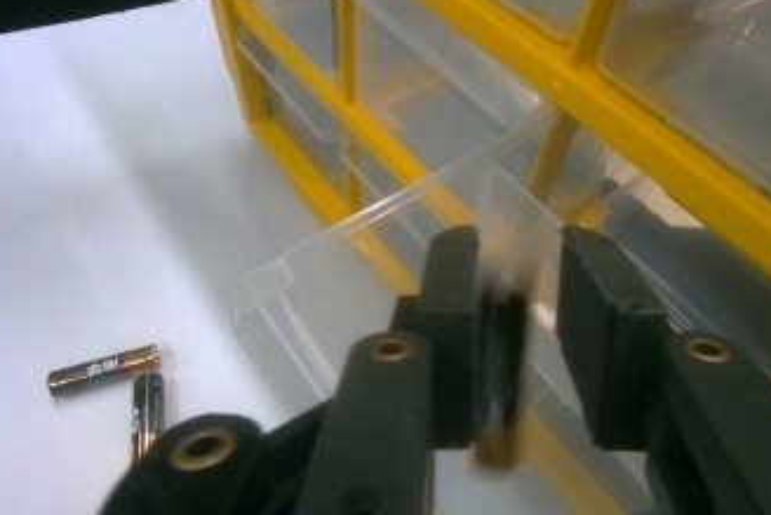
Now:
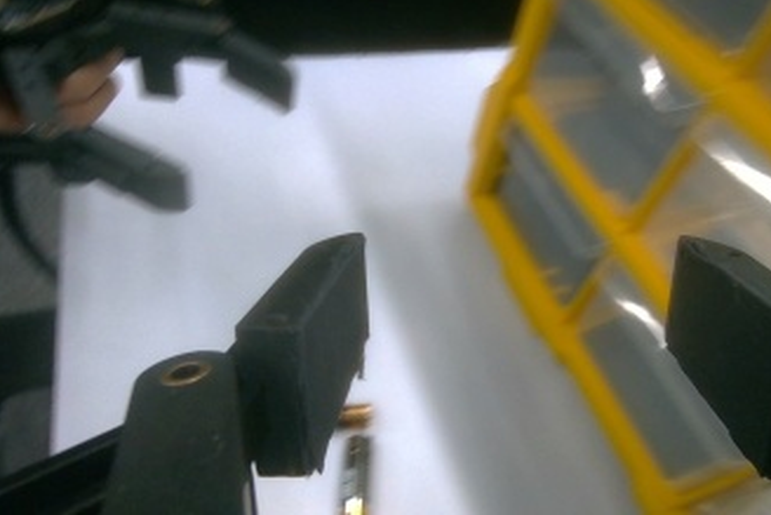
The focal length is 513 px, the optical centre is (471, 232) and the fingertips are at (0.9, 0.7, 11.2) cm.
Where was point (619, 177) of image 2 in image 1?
[326, 52]
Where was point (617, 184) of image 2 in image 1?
[327, 60]
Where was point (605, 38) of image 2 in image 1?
out of view
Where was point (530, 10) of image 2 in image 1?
out of view
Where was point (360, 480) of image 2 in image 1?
[150, 414]
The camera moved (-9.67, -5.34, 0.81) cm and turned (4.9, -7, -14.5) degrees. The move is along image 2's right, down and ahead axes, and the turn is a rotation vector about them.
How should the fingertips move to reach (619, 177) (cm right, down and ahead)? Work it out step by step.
Same point in image 1: (326, 52)
Lens distortion: small
Without the rotation = (326, 52) rotated by (-4.9, 7, 14.5) degrees = (436, 82)
Shift in x = 436 - 619 = -183 px
Pixels from centre = 436 - 471 = -35 px
Depth = (focal length × move right - pixels from centre × move ahead) / shift = (513 × (-9.67) - (-35) × 0.81) / (-183) = (-4960.71 - (-28.35)) / (-183) = -4932.36 / (-183) = 27.0 cm
Right of the camera = (x - centre x) × depth / focal length = (619 - 471) × 27.0 / 513 = 7.8 cm
Down from the camera = (y - centre y) × depth / focal length = (177 - 232) × 27.0 / 513 = -2.9 cm
From the fingertips = (right, down, depth) - fingertips = (7.8, -2.9, 27.0) - (0.9, 0.7, 11.2) = (6.9, -3.6, 15.8) cm
Between the fingers? no
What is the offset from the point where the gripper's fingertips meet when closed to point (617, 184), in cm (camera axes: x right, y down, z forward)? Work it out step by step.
Same point in image 1: (327, 60)
Lens distortion: small
Without the rotation = (327, 60) rotated by (-4.9, 7, 14.5) degrees = (434, 89)
Shift in x = 434 - 617 = -183 px
Pixels from centre = 434 - 471 = -37 px
Depth = (focal length × move right - pixels from centre × move ahead) / shift = (513 × (-9.67) - (-37) × 0.81) / (-183) = (-4960.71 - (-29.97)) / (-183) = -4930.74 / (-183) = 26.9 cm
Right of the camera = (x - centre x) × depth / focal length = (617 - 471) × 26.9 / 513 = 7.7 cm
Down from the camera = (y - centre y) × depth / focal length = (184 - 232) × 26.9 / 513 = -2.5 cm
From the fingertips = (right, down, depth) - fingertips = (7.7, -2.5, 26.9) - (0.9, 0.7, 11.2) = (6.8, -3.2, 15.7) cm
Between the fingers? no
